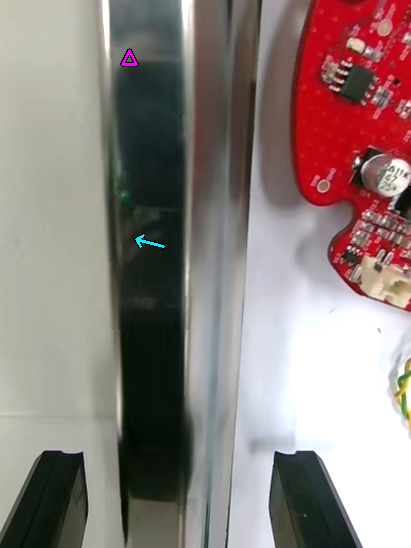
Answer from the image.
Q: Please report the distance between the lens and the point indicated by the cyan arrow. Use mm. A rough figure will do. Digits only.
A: 56
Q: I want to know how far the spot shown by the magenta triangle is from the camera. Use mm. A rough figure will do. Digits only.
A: 47
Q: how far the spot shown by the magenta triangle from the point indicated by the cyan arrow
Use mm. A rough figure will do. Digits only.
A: 22
